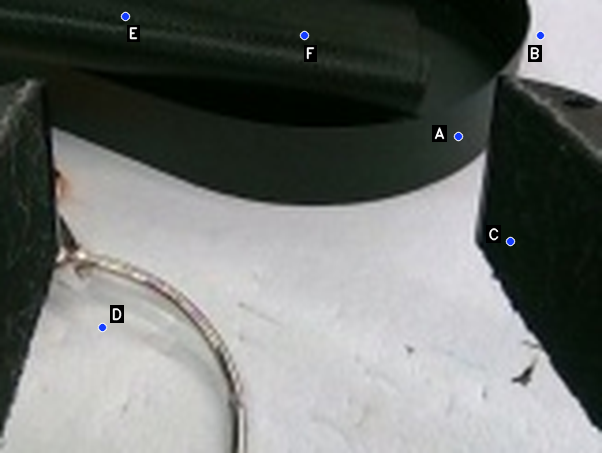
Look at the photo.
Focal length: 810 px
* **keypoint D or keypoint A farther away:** keypoint A
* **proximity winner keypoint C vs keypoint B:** keypoint C
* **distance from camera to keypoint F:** 23.6 centimeters
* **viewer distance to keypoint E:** 23.2 centimeters
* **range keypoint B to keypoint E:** 17.6 centimeters
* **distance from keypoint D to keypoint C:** 13.1 centimeters
